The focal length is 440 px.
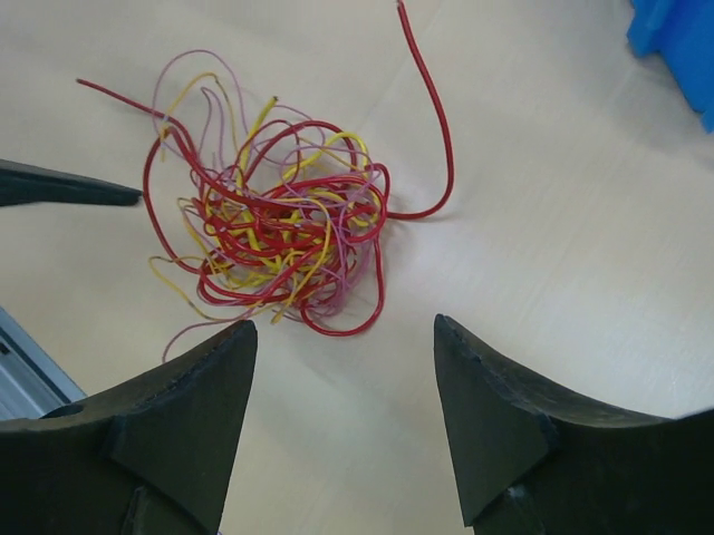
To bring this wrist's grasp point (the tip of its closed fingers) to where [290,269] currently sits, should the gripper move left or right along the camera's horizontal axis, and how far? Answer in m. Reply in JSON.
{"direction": "left", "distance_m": 0.031}

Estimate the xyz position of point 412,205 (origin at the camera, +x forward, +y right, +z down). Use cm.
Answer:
(25.3, 3.0, -3.7)

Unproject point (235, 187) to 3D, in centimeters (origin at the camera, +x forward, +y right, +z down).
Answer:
(27.2, -7.6, -5.1)

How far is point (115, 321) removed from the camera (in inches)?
11.62

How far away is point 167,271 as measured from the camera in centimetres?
29.1

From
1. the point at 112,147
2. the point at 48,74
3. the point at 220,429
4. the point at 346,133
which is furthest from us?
the point at 48,74

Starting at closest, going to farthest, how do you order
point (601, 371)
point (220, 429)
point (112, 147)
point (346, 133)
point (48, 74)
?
point (220, 429) → point (601, 371) → point (346, 133) → point (112, 147) → point (48, 74)

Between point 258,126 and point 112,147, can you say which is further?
point 112,147

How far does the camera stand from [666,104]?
225 millimetres

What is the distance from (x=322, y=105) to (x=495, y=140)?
0.362ft

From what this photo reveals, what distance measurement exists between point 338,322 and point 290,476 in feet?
0.294

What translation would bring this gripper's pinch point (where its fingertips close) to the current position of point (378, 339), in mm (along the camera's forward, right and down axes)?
(96, 16, 19)

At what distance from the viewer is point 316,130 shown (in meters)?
0.278

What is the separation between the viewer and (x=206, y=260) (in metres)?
0.273

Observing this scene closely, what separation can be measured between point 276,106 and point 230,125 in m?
0.035

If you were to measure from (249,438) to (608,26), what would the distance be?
30.8 cm

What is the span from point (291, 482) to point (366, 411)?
0.058 meters

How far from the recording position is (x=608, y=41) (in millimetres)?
238

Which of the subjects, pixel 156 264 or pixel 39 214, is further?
pixel 39 214

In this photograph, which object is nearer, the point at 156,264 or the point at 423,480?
the point at 423,480

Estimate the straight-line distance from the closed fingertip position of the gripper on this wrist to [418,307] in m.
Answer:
0.100

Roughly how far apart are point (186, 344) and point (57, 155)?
19.4 cm

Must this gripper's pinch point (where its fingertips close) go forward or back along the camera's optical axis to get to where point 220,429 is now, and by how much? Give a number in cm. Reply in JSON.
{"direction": "back", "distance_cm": 3.9}

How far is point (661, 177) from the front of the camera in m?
0.220

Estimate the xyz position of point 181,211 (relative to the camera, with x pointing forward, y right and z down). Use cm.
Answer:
(29.6, -12.0, -4.0)

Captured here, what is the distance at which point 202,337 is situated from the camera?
0.903ft

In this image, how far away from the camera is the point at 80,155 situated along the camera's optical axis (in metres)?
0.330
